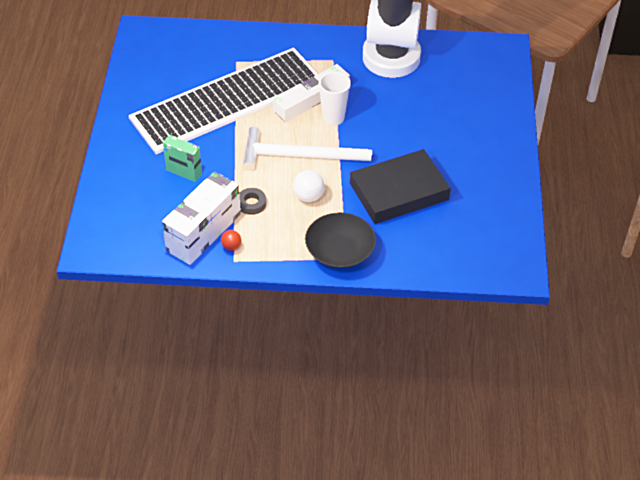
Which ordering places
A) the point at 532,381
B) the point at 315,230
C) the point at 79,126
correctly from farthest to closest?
the point at 79,126
the point at 532,381
the point at 315,230

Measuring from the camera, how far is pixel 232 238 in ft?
8.009

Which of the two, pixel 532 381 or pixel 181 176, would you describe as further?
pixel 532 381

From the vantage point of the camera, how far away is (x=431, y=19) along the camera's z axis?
3.411 metres

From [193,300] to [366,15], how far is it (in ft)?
4.224

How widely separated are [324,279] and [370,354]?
757 mm

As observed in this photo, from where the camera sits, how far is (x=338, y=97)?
263.1 centimetres

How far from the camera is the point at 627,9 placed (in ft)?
12.307

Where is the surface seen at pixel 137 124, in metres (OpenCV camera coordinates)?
(-0.406, -0.257, 2.683)

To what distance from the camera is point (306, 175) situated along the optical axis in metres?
2.518

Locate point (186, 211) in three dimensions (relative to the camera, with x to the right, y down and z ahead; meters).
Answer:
(-0.267, -0.057, 2.414)

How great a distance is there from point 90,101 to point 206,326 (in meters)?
0.947

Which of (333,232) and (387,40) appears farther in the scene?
(387,40)

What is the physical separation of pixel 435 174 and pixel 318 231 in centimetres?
28.8

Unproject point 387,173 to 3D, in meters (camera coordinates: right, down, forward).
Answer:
(0.144, -0.141, 2.563)

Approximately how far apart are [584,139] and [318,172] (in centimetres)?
132.2

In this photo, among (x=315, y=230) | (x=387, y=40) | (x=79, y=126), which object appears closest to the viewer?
(x=315, y=230)

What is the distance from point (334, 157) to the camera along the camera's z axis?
262.5 cm

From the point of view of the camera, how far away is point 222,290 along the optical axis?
10.732 feet

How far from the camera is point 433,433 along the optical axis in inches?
117.80

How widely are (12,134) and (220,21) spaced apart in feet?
3.313

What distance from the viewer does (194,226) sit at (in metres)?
2.389
